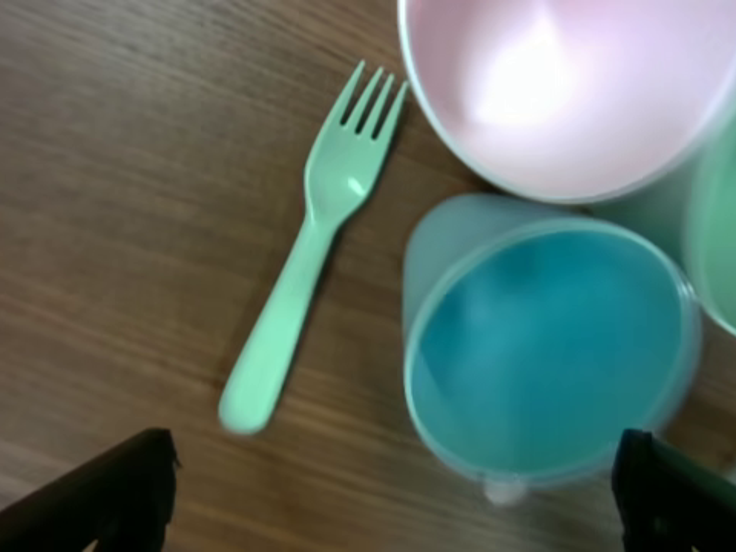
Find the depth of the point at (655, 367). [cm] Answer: about 13.4 cm
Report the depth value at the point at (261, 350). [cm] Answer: about 20.7 cm
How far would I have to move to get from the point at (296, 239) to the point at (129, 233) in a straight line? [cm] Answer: about 6.2 cm
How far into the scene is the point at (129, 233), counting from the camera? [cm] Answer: about 19.1 cm
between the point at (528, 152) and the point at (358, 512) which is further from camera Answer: the point at (358, 512)
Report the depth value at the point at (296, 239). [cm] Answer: about 19.2 cm
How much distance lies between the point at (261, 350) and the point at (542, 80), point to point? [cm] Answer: about 14.9 cm
